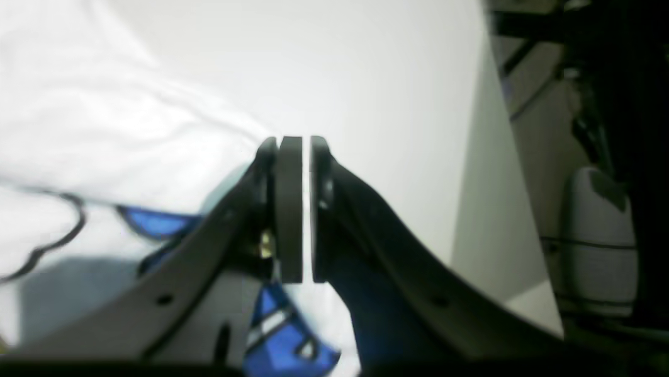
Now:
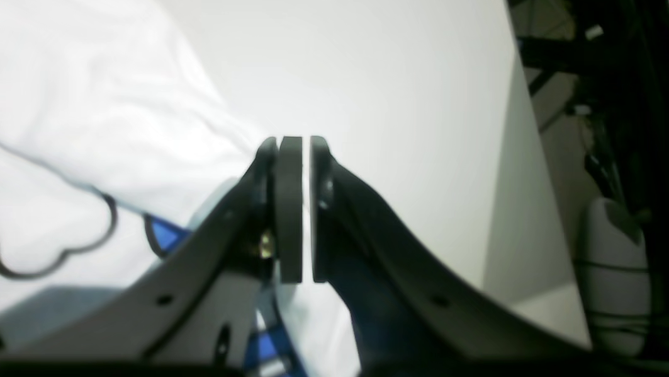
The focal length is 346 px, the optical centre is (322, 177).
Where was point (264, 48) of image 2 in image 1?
[174, 55]
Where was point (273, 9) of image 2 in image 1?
[187, 3]
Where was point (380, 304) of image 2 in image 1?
on the gripper
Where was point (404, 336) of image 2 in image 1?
on the gripper
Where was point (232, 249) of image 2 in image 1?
on the gripper
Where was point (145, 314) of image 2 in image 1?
on the gripper
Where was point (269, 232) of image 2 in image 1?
on the gripper
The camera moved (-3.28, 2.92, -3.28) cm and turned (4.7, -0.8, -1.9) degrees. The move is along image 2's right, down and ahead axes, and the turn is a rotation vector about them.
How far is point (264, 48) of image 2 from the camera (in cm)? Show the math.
Same point in image 1: (174, 55)
Lens distortion: small
Without the rotation = (174, 55) rotated by (-4.7, 0.8, 1.9) degrees = (187, 82)
Shift in x = 187 - 264 = -77 px
Pixels from centre = 187 - 322 = -135 px
Depth = (focal length · move right - pixels from centre · move ahead) / shift = (346 · (-3.28) - (-135) · (-3.28)) / (-77) = (-1134.88 - 442.8) / (-77) = -1577.68 / (-77) = 20.5 cm
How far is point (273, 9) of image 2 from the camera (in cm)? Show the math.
Same point in image 1: (187, 3)
Lens distortion: small
Without the rotation = (187, 3) rotated by (-4.7, 0.8, 1.9) degrees = (203, 34)
Shift in x = 203 - 273 = -70 px
Pixels from centre = 203 - 322 = -119 px
Depth = (focal length · move right - pixels from centre · move ahead) / shift = (346 · (-3.28) - (-119) · (-3.28)) / (-70) = (-1134.88 - 390.32) / (-70) = -1525.2 / (-70) = 21.8 cm
